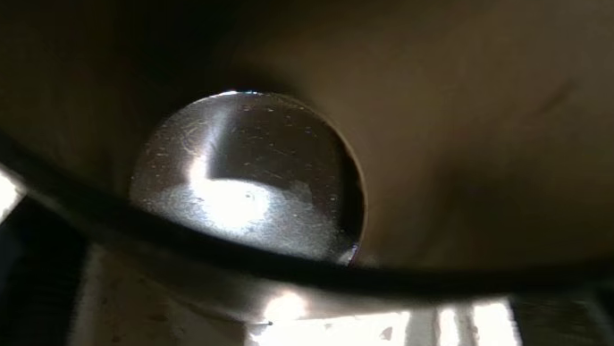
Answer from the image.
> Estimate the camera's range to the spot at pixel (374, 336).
The camera is 13.7 cm from the spot at pixel (374, 336).
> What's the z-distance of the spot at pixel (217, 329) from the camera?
I'd estimate 13.0 cm.
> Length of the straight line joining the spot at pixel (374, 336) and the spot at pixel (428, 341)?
Straight line: 1.3 cm.
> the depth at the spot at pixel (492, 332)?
Estimated at 14.3 cm.
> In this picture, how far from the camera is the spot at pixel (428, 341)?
Roughly 13.9 cm from the viewpoint.
